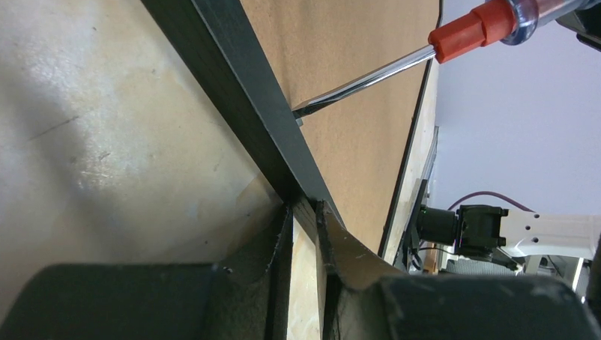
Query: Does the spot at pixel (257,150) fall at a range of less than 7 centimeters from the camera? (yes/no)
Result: No.
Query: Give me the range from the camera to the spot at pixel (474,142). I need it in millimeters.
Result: About 784 millimeters.
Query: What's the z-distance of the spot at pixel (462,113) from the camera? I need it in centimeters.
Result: About 75.9 centimeters.
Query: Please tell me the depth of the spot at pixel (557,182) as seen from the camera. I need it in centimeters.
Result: About 73.6 centimeters.
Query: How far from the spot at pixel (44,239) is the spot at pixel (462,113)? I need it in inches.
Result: About 32.8 inches.
